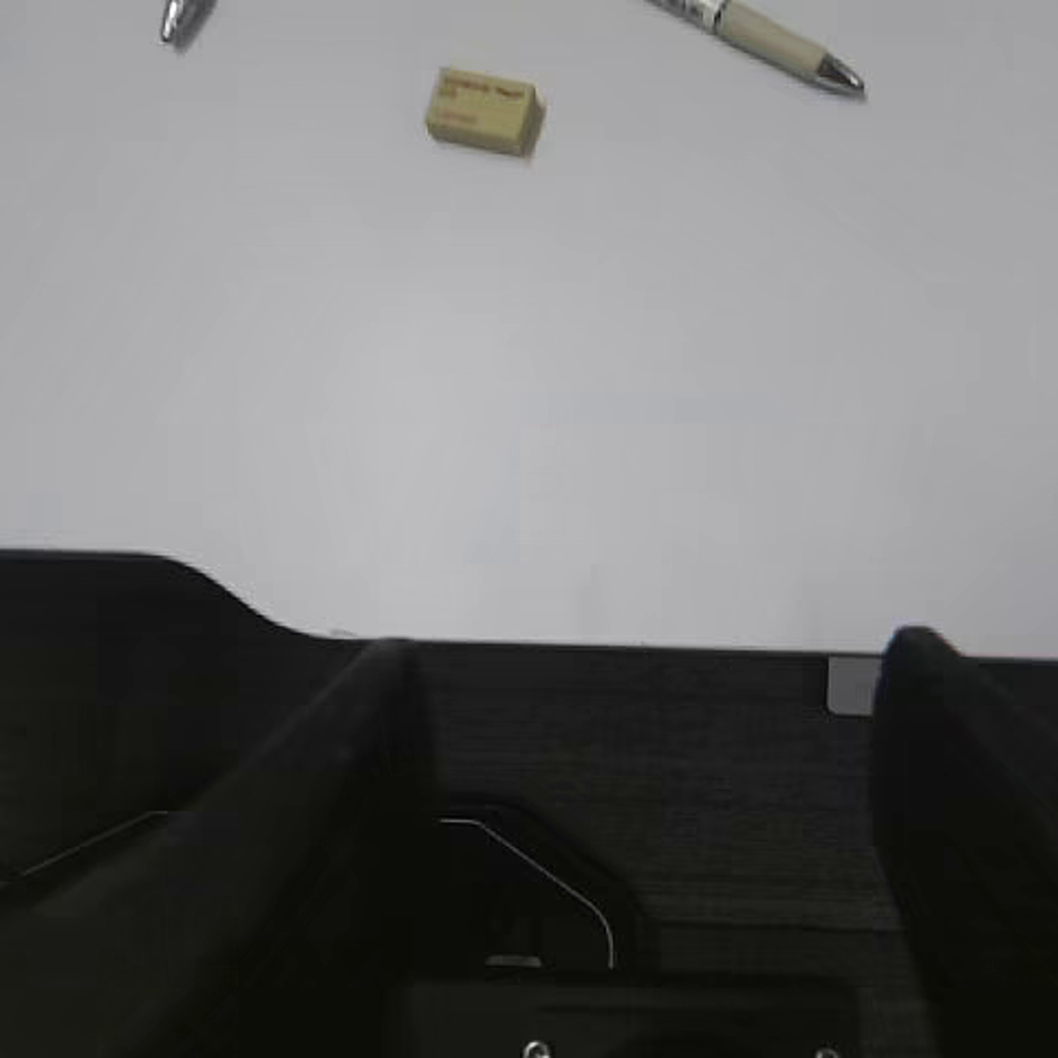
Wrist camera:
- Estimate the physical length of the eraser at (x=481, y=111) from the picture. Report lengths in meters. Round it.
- It's 0.04 meters long.
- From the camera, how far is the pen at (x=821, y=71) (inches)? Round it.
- 14 inches, roughly.
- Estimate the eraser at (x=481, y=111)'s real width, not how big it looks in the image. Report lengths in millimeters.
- Just about 22 millimeters.
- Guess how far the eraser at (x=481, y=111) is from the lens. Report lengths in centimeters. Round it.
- It's 35 centimeters away.
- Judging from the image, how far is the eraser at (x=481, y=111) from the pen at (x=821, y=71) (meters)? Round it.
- ~0.11 meters
